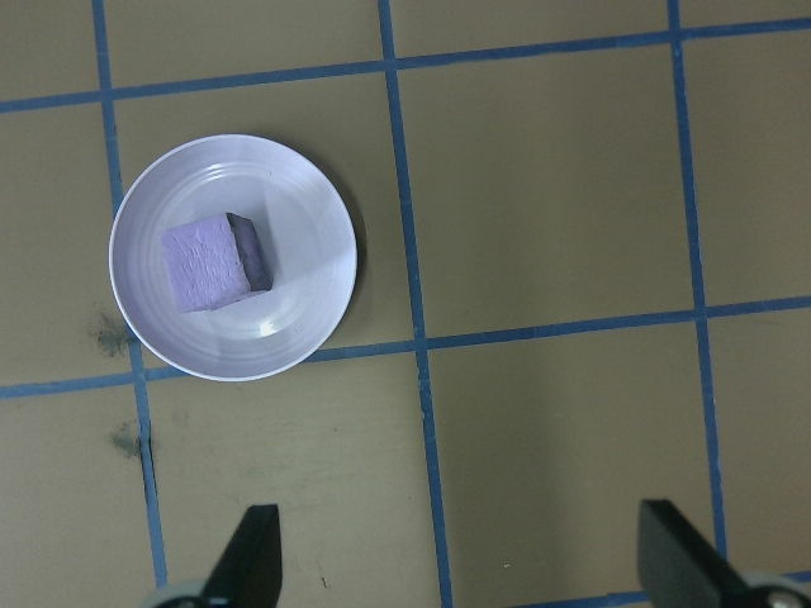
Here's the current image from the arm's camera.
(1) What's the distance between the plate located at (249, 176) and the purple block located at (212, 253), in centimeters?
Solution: roughly 8.9 cm
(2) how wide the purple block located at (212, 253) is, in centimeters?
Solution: About 7.5 cm.
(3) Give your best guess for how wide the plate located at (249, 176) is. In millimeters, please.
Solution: I'd say 197 mm.
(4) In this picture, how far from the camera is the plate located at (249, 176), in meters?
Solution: Depth: 0.490 m.
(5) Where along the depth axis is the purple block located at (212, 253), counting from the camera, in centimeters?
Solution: Somewhere near 43.4 cm.
